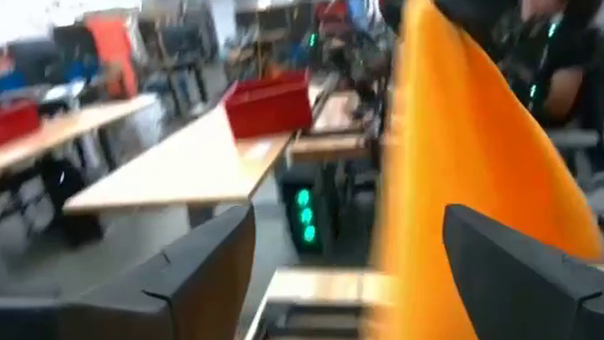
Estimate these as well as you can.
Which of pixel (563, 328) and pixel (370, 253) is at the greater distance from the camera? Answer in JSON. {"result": "pixel (370, 253)"}
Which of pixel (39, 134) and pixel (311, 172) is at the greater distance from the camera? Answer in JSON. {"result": "pixel (39, 134)"}
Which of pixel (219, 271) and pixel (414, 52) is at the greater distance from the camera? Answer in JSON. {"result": "pixel (414, 52)"}
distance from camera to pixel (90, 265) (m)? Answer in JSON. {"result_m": 2.75}
